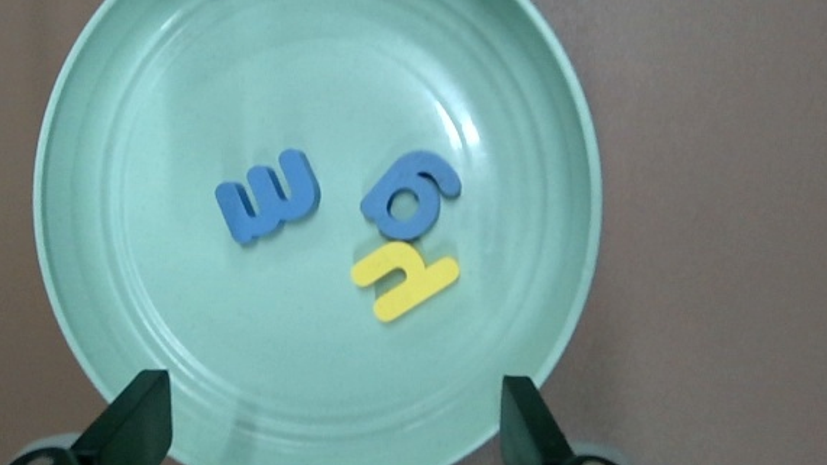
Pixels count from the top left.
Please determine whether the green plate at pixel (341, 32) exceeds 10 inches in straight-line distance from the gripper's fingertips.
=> no
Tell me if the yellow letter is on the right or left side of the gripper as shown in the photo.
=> right
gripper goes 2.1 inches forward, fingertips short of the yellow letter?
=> no
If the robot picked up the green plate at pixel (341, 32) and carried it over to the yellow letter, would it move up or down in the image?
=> down
